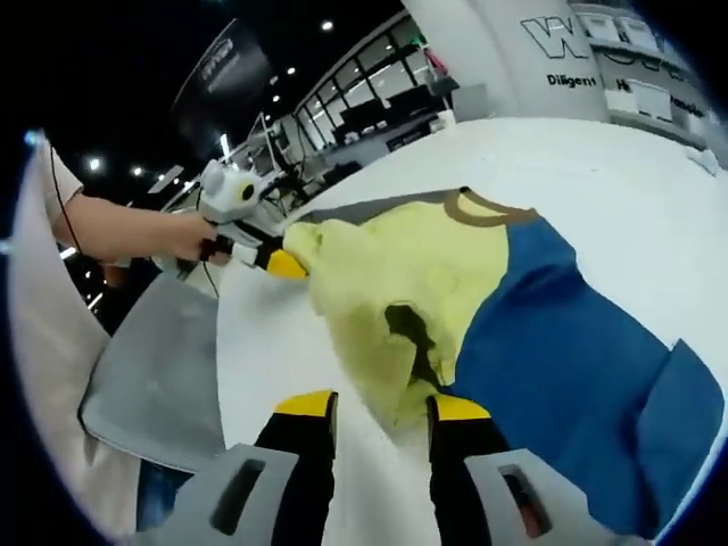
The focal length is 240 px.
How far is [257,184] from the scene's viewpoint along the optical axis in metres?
0.27

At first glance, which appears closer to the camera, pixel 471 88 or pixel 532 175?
pixel 532 175

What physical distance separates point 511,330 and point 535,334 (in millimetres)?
18

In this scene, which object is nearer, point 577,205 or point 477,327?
point 477,327

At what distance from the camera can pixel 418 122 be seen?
205.4 centimetres

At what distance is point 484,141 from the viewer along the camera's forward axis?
52.2 centimetres

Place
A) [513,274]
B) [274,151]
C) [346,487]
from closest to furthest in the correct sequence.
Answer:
[346,487], [513,274], [274,151]

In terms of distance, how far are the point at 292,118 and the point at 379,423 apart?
7.33m

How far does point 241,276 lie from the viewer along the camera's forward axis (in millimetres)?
493

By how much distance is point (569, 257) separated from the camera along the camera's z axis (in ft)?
0.50

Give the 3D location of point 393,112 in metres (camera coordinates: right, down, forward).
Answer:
(0.191, -2.204, 2.492)

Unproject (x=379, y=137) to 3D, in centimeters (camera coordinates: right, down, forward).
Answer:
(1.3, -140.0, 197.3)

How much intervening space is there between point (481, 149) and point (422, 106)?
268.7 cm

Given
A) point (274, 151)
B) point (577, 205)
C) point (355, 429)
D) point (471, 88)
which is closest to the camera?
point (355, 429)

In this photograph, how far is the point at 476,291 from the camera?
0.607 feet

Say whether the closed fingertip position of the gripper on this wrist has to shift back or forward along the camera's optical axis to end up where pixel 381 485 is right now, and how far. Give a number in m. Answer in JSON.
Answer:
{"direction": "back", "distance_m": 0.020}

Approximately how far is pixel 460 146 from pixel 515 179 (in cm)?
33.7

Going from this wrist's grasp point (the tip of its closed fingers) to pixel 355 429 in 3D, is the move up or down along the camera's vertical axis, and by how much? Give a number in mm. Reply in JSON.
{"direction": "down", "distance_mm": 44}

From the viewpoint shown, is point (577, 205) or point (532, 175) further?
point (532, 175)

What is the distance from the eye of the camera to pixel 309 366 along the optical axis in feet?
0.68

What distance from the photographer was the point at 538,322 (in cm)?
14.3

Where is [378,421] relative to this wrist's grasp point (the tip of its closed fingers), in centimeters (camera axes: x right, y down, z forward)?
(-1.1, 3.6, 1.6)

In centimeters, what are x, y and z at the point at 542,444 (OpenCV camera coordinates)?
(8.9, 8.7, 8.7)

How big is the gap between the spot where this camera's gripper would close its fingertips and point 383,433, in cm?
4.2

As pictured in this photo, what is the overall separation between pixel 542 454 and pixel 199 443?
0.29 meters

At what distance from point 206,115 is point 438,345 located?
19.331 ft

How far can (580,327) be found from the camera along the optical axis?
122 millimetres
